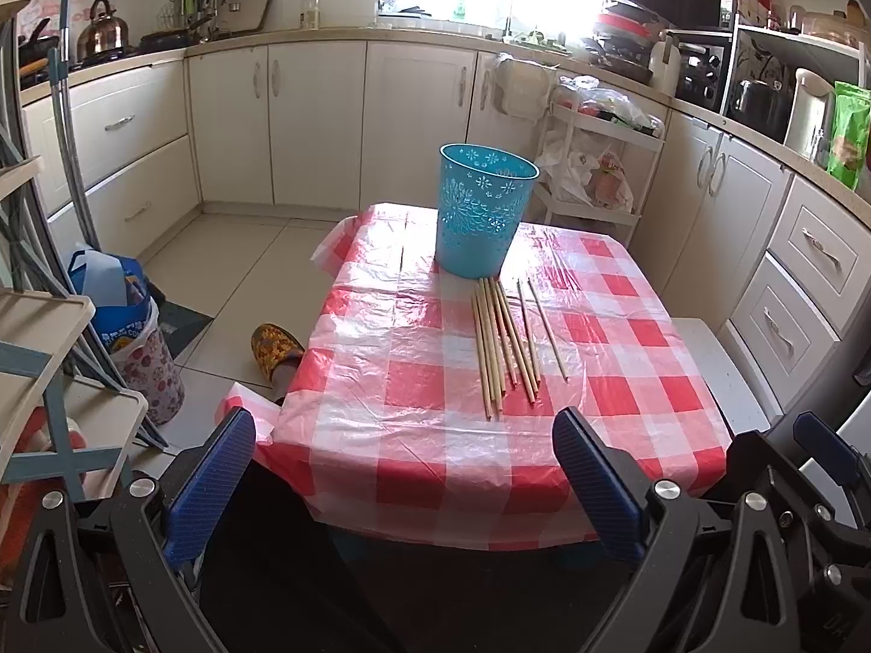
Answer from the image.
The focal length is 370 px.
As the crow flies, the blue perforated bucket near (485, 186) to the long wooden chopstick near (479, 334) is 7 inches.
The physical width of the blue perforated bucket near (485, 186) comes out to 4 inches.
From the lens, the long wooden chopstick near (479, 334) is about 16 inches away.
